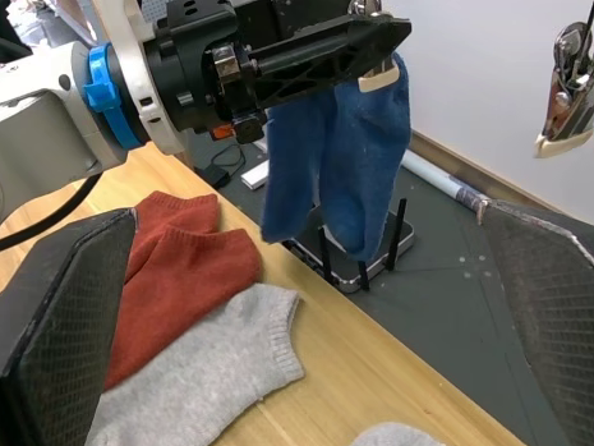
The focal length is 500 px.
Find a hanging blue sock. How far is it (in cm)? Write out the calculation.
Position in the image: (341, 157)
Endpoints: (325, 145), (399, 162)
Size in the image = √((399 - 325)² + (162 - 145)²) = 76 px
True size ≈ 4.8 cm
Depth = focal length · true size / size in the image = 500 · 4.8 / 76 = 31.6 cm
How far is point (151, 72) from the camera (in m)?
0.211
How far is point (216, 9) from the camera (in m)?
0.212
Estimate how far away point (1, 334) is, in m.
0.062
